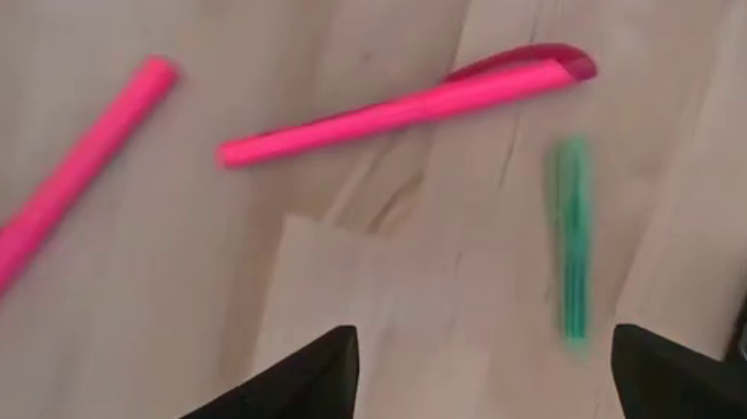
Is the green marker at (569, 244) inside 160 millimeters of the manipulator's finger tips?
yes
